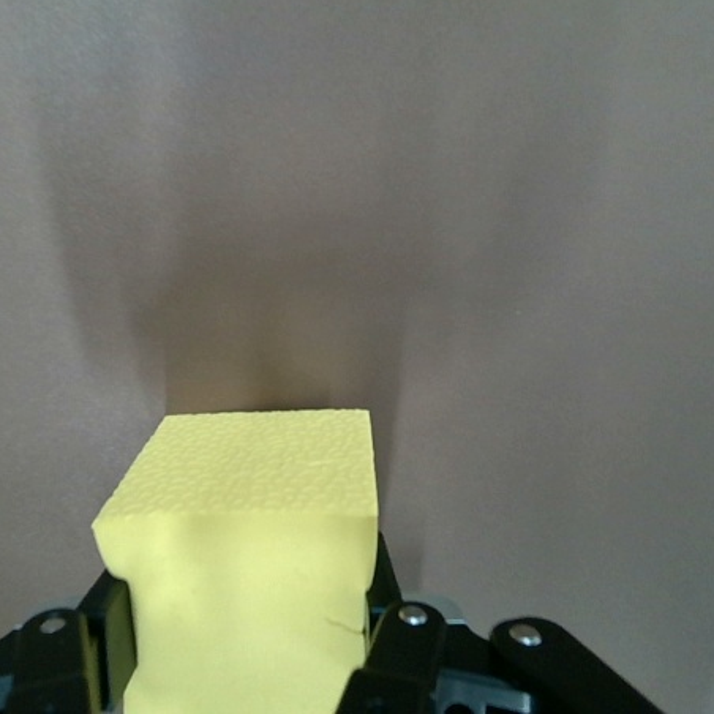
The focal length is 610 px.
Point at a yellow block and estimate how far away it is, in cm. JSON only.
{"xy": [239, 525], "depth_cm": 12.0}
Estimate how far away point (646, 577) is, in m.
0.217
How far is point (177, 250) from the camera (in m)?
0.166
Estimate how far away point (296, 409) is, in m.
0.185
